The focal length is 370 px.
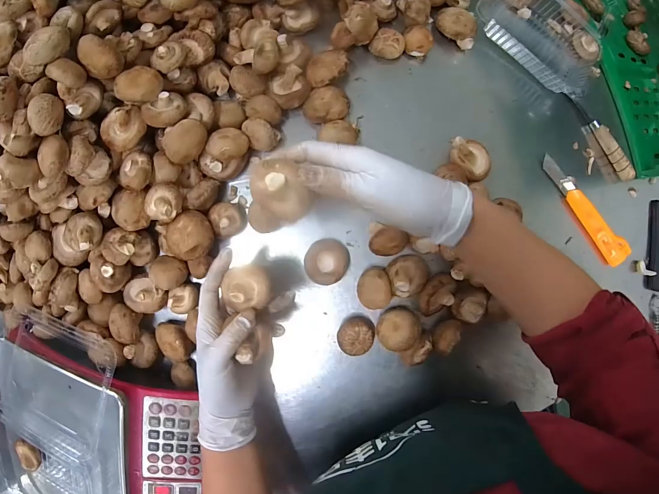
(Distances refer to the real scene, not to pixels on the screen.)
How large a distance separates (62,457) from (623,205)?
0.822 metres

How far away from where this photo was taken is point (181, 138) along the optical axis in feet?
1.064

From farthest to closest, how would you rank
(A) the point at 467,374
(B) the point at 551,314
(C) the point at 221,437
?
(A) the point at 467,374 → (C) the point at 221,437 → (B) the point at 551,314

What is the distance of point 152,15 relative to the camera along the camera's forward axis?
0.300 m

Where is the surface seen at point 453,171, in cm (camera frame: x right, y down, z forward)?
(13.6, -8.4, 38.0)

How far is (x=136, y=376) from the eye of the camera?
0.395 meters

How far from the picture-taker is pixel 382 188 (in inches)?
10.00

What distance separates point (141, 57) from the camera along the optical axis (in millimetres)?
310

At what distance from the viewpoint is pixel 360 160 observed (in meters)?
0.269

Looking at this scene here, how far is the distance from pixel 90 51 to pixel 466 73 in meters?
0.419

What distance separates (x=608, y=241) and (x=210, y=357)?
1.636 feet

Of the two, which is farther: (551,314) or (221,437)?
(221,437)

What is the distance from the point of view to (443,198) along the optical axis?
0.259 m

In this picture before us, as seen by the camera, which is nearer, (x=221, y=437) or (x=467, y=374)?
(x=221, y=437)

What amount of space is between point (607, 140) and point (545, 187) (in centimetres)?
13.5

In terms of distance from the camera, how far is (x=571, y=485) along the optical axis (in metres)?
0.157

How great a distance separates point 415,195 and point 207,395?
9.86 inches

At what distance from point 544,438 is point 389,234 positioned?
239 mm

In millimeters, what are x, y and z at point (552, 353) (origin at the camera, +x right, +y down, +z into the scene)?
(204, 91, 277)

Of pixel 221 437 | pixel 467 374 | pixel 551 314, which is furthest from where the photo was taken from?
pixel 467 374

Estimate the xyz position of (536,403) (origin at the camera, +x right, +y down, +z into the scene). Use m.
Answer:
(0.279, 0.199, 0.397)

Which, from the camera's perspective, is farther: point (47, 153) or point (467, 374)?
point (467, 374)

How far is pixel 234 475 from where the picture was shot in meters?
0.300
